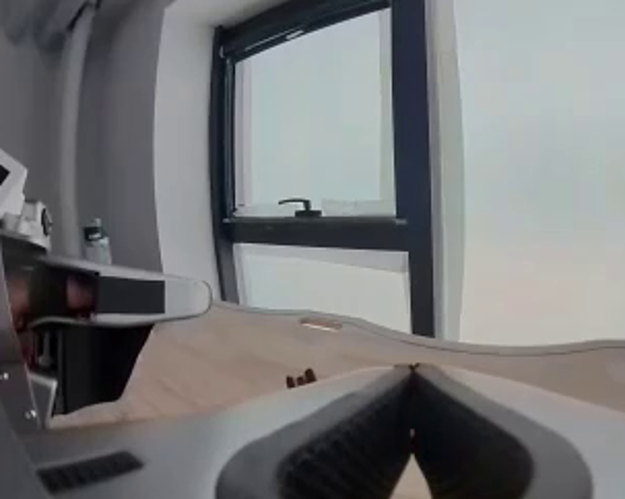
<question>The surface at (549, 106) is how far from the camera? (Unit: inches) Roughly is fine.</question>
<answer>Maybe 25 inches.</answer>
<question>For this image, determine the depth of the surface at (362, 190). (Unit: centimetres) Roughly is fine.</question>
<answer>I'd say 105 centimetres.</answer>
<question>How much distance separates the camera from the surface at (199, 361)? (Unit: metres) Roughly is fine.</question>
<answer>Estimated at 0.60 metres.</answer>
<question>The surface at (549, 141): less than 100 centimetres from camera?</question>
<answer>yes</answer>
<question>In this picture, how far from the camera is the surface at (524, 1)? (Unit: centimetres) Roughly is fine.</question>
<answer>The surface at (524, 1) sits about 59 centimetres away.</answer>
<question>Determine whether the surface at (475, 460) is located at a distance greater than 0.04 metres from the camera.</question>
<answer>yes</answer>
